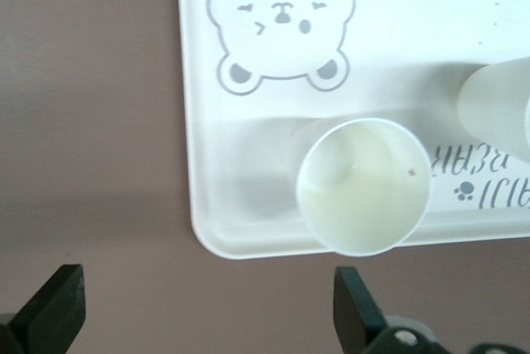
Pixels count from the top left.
**Need to know: does aligning with the tray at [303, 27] require a leftward move of the jaws?**
no

**Find the depth of the tray. (in cm) Number only.**
29.6

**left or right of the gripper, the cup at [520, 106]?**
right

**Point the gripper at the tray: going by the camera picture, up or down?**
up

**How much should the hand move up or down, in its own frame, to line up with the cup at [520, 106]? (in cm) Number only. Use signs: + is up.**
+6.8

